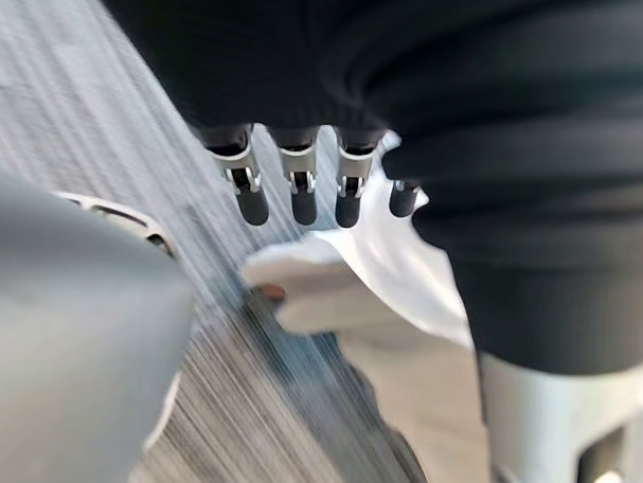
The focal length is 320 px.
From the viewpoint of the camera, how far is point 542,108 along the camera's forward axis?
0.049 metres

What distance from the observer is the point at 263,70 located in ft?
0.236

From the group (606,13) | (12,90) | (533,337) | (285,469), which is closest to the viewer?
(606,13)

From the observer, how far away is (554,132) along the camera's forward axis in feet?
0.161

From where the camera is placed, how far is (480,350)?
0.254ft

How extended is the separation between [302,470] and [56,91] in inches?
31.33

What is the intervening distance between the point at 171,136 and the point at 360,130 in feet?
1.841

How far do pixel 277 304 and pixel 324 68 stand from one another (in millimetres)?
599

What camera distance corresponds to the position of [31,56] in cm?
50.5

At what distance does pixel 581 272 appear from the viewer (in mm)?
56

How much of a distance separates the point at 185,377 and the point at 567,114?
62.9 cm

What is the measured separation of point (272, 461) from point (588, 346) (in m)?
0.696

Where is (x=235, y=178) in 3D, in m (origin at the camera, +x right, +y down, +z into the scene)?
(-0.037, -0.027, 0.142)

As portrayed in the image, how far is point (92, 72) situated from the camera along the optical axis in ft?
1.762

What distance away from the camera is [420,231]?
7.4cm

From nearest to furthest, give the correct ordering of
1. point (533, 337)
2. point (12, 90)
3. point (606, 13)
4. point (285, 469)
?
point (606, 13) < point (533, 337) < point (12, 90) < point (285, 469)

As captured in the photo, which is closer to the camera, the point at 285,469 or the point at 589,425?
the point at 589,425

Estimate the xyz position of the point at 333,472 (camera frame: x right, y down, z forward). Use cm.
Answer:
(2.5, 49.0, 66.1)

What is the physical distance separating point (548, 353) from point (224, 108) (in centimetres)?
9.5

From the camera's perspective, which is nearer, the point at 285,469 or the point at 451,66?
the point at 451,66

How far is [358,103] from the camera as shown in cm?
7.6

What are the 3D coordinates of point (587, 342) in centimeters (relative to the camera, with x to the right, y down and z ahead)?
(5.1, 2.0, 6.0)

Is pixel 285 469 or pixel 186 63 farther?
pixel 285 469
